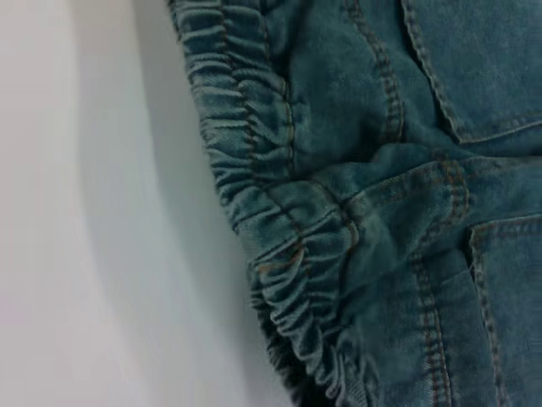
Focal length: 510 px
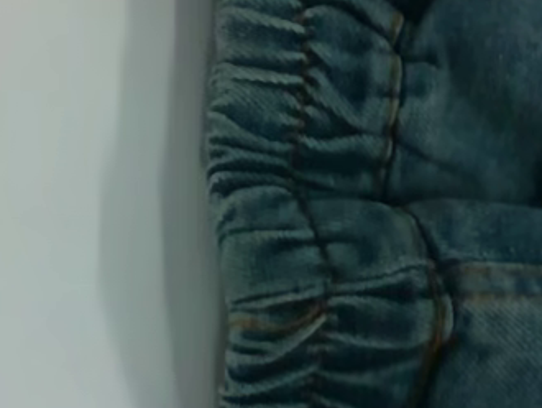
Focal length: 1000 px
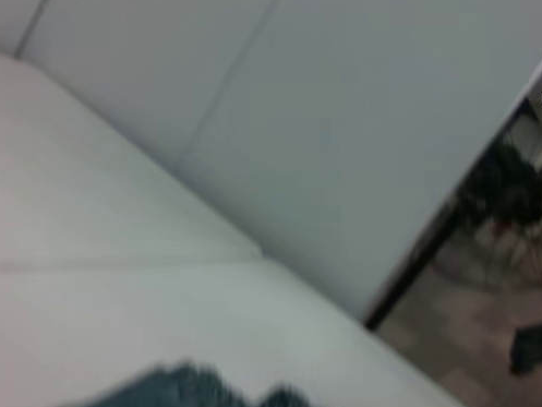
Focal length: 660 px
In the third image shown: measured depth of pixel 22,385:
41.8 cm
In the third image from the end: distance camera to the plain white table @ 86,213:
17.7 cm
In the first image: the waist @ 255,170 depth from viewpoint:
18.7 cm
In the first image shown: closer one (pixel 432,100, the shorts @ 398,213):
The shorts @ 398,213
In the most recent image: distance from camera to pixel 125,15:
112.2 cm
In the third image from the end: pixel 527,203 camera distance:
24.7 cm
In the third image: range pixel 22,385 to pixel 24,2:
90.2 cm
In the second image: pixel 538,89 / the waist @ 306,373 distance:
8.4 cm
